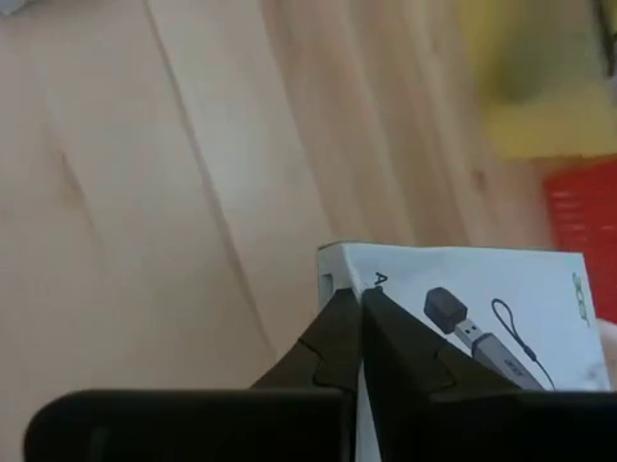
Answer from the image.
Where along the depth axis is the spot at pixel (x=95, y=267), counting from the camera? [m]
It's about 0.142 meters away.
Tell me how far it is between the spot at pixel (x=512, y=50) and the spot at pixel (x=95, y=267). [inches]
I get 8.4 inches.
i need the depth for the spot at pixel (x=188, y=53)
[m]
The camera is 0.159 meters from the spot at pixel (x=188, y=53).
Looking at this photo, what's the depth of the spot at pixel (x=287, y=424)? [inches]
1.4 inches.
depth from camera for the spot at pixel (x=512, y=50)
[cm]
Roughly 20.7 centimeters.
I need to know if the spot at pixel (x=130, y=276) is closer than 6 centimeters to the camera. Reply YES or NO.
NO
